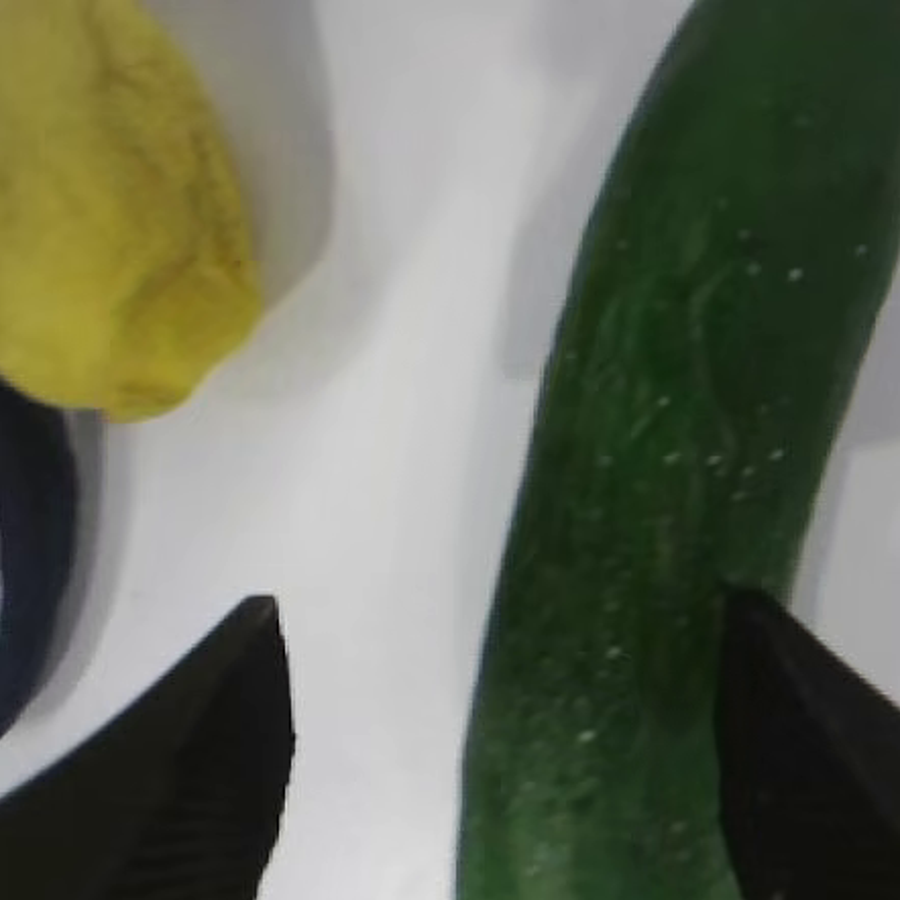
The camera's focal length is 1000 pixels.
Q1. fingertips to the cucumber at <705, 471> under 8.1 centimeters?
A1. yes

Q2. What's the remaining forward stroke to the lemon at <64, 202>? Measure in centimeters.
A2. 5.7 centimeters

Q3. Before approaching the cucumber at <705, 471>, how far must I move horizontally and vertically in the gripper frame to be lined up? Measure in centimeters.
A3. 2.5 centimeters to the right and 2.2 centimeters up

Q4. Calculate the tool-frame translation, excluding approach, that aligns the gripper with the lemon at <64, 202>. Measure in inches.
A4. 2.5 inches to the left and 1.8 inches up

